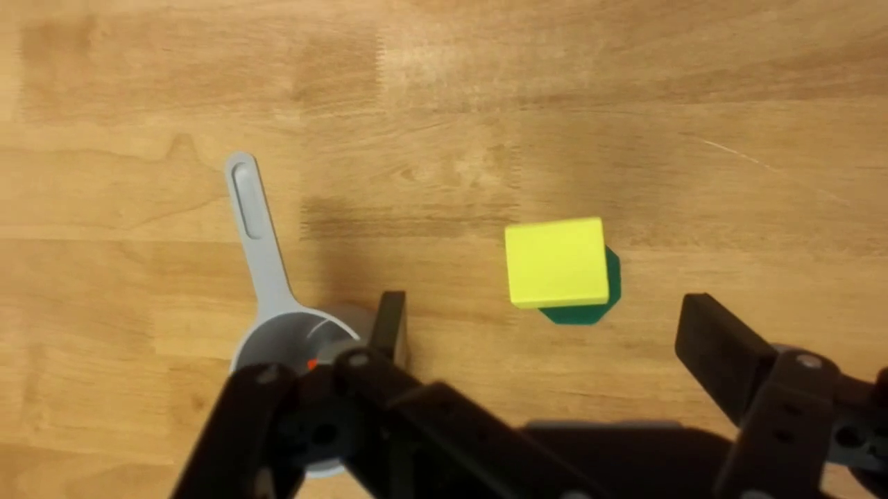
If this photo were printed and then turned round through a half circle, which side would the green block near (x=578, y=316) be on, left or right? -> left
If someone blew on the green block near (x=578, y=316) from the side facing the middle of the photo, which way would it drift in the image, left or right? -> right
